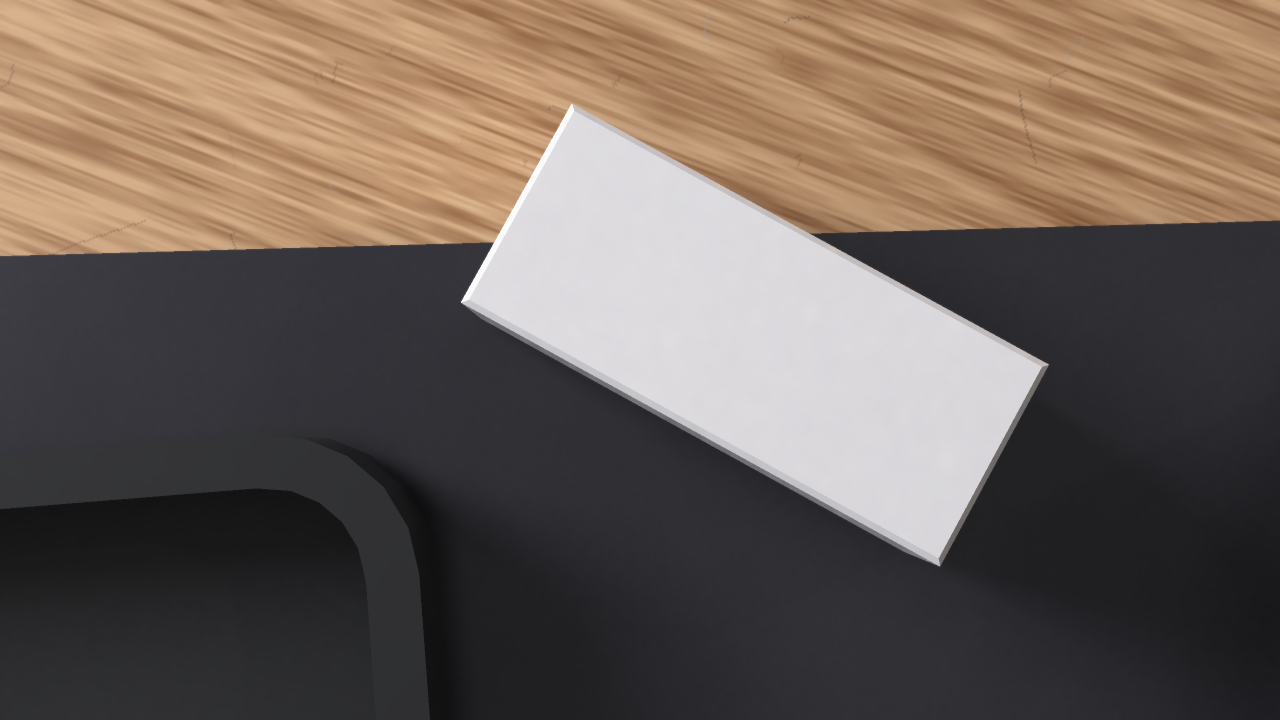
(1) Order the surface at x=185, y=196 and the box at x=754, y=336 by distance to the camera: which is closest?
Solution: the box at x=754, y=336
(2) From where this photo was taken, how far away is the surface at x=868, y=228?
Solution: 0.248 metres
(3) Quick one: depth of the surface at x=184, y=575?
Solution: 0.239 metres
